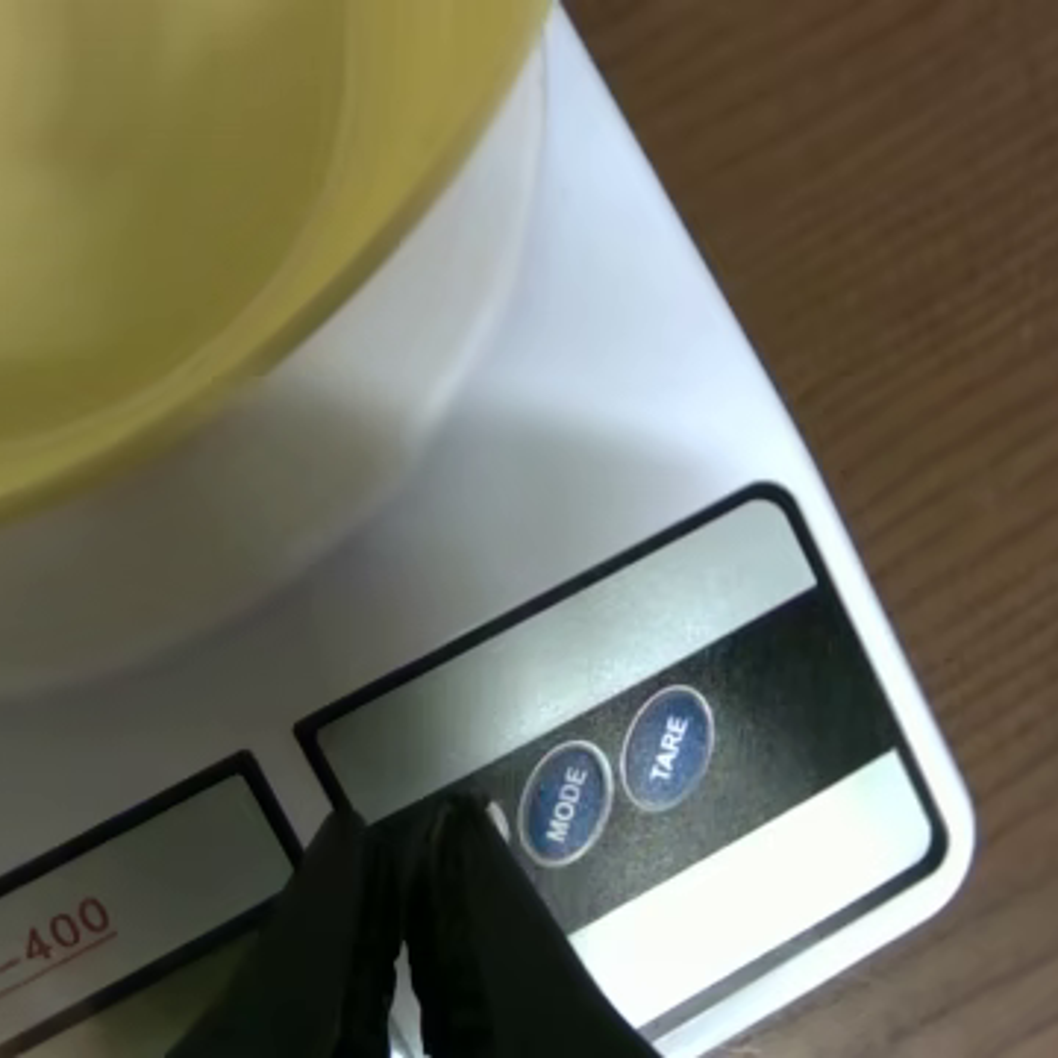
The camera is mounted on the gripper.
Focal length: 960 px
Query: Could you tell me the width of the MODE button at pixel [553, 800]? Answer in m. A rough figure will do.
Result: 0.01
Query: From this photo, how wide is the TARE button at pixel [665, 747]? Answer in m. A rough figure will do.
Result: 0.01
